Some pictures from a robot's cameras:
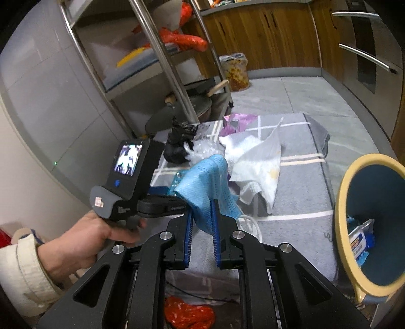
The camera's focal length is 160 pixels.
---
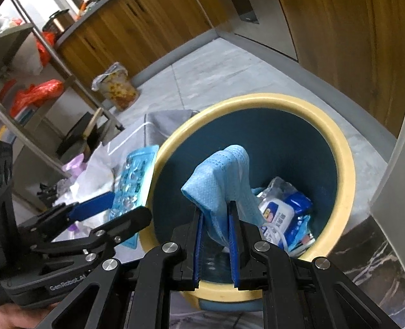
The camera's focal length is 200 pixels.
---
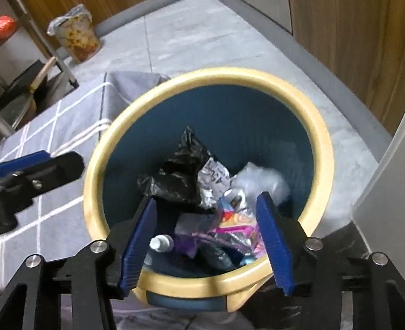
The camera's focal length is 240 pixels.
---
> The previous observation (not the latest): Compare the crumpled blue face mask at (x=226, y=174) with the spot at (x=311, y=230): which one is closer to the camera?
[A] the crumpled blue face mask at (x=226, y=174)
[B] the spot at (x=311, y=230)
A
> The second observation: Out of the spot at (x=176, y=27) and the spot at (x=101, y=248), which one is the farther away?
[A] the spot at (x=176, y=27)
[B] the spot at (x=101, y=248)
A
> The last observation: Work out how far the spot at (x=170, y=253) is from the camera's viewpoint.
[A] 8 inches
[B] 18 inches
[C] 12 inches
C
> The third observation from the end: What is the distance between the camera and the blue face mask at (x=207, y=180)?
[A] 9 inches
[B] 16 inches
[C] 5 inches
C
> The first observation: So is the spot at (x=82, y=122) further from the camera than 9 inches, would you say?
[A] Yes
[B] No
A
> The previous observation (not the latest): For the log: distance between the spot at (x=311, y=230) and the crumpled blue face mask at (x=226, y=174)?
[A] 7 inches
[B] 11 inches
B
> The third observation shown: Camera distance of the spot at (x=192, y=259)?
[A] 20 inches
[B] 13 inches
B
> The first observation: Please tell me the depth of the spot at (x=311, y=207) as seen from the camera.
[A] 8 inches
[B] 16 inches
A
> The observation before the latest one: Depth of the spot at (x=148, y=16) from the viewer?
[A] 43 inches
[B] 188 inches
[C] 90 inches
A
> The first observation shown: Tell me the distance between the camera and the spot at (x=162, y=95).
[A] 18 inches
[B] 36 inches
B
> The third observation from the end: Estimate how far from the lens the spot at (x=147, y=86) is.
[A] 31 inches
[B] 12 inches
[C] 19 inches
A
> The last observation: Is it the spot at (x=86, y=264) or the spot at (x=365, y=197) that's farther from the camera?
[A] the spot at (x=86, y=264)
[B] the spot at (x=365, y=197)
B
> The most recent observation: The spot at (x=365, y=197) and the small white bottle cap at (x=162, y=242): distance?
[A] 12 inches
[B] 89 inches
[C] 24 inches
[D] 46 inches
A
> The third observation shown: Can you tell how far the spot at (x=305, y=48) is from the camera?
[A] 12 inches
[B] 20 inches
B
